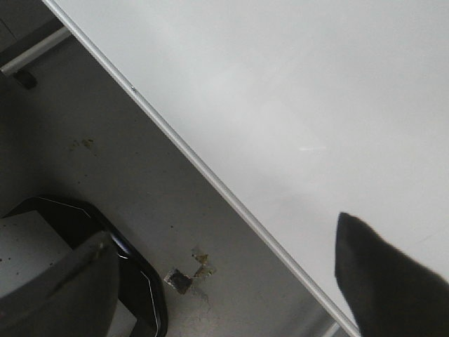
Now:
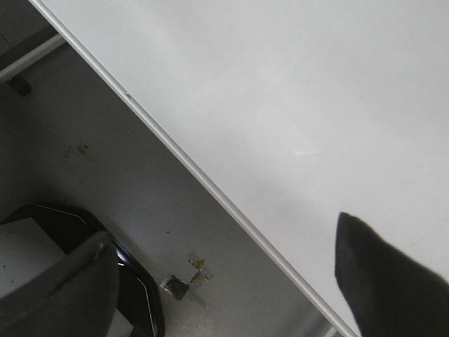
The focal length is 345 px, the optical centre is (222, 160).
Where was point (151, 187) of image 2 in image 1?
[156, 181]
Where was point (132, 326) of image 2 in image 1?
[135, 320]
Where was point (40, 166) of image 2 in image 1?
[45, 159]
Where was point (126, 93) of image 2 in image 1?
[132, 87]
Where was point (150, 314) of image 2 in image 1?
[154, 308]
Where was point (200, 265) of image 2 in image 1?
[204, 260]
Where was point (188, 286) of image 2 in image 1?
[191, 280]
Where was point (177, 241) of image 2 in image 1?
[181, 236]
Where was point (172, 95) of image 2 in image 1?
[177, 88]
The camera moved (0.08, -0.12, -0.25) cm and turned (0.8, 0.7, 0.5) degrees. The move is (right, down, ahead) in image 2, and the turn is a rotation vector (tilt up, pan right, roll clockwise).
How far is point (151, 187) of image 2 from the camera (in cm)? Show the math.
In image 1: (156, 181)
Lens distortion: small
With the camera's turn undone = (156, 181) rotated by (-0.8, -0.7, -0.5) degrees = (152, 186)
Parallax in x = 152 − 151 = 1 px, too small to triangulate
Depth by eye ≈ 110.2 cm
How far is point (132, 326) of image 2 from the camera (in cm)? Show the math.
In image 1: (135, 320)
Lens distortion: small
With the camera's turn undone = (135, 320) rotated by (-0.8, -0.7, -0.5) degrees = (131, 327)
Parallax in x = 131 − 132 = -1 px, too small to triangulate
Depth by eye ≈ 82.6 cm
